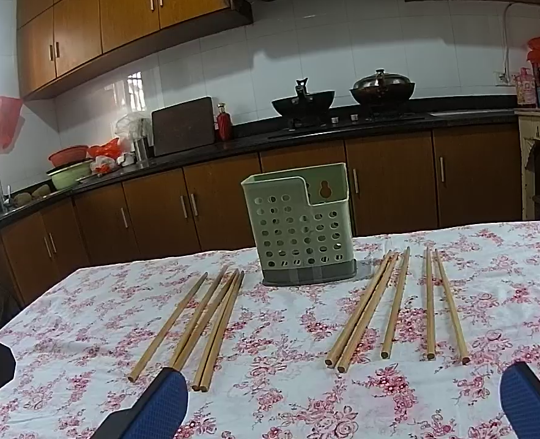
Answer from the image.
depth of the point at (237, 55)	2.15 m.
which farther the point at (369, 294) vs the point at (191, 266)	The point at (191, 266).
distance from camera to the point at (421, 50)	1.89 m.
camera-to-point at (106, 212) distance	1.95 m.
